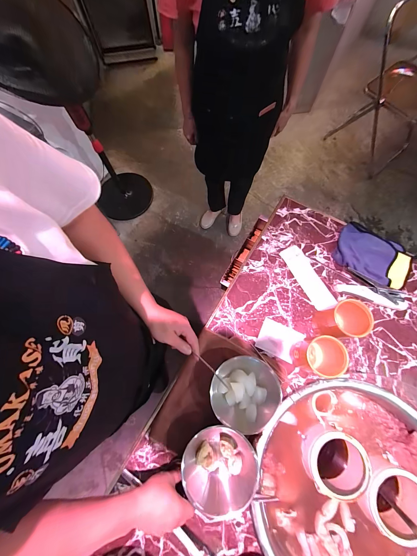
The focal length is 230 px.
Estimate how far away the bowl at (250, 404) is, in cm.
51.4
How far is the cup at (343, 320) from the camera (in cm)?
52.8
